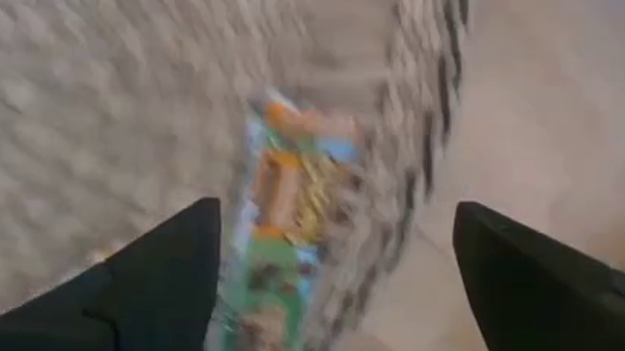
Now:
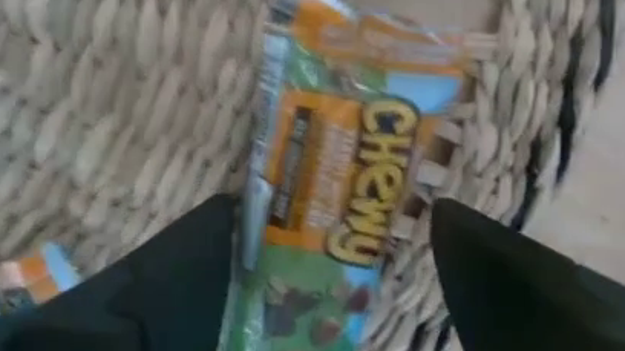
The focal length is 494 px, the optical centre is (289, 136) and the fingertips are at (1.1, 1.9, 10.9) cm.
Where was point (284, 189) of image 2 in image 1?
[264, 204]
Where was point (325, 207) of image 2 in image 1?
[288, 213]
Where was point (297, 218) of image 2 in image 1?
[272, 219]
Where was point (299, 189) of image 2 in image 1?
[273, 203]
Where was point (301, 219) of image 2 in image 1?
[274, 220]
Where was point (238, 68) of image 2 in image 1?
[231, 139]
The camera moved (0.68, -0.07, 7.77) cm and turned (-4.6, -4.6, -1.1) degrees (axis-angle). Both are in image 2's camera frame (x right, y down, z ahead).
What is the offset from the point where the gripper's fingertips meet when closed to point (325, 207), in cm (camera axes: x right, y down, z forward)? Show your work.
Match in image 1: (288, 213)
Lens distortion: small
With the camera's turn undone = (288, 213) rotated by (4.6, 4.6, 1.1) degrees = (326, 173)
Parallax in y = 173 - 207 = -34 px
Pixels from centre = 173 - 136 = 37 px
Depth = (focal length × move down - pixels from centre × move ahead) / parallax = (494 × (-0.07) - 37 × 7.77) / (-34) = (-34.58 - 287.49) / (-34) = -322.07 / (-34) = 9.5 cm
Right of the camera = (x - centre x) × depth / focal length = (325 - 289) × 9.5 / 494 = 0.7 cm
Down from the camera = (y - centre y) × depth / focal length = (207 - 136) × 9.5 / 494 = 1.4 cm
Offset = (right, down, depth) - fingertips = (0.7, 1.4, 9.5) - (1.1, 1.9, 10.9) = (-0.4, -0.5, -1.4) cm
If I closed now, would that point be between the fingertips? yes
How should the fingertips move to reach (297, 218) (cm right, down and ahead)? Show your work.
Match in image 1: (272, 219)
Lens distortion: small
With the camera's turn undone = (272, 219) rotated by (4.6, 4.6, 1.1) degrees = (310, 179)
Parallax in y = 179 - 218 = -39 px
Pixels from centre = 179 - 136 = 43 px
Depth = (focal length × move down - pixels from centre × move ahead) / parallax = (494 × (-0.07) - 43 × 7.77) / (-39) = (-34.58 - 334.11) / (-39) = -368.69 / (-39) = 9.5 cm
Right of the camera = (x - centre x) × depth / focal length = (297 - 289) × 9.5 / 494 = 0.2 cm
Down from the camera = (y - centre y) × depth / focal length = (218 - 136) × 9.5 / 494 = 1.6 cm
Offset = (right, down, depth) - fingertips = (0.2, 1.6, 9.5) - (1.1, 1.9, 10.9) = (-0.9, -0.3, -1.4) cm
If I closed now, would that point be between the fingertips? yes
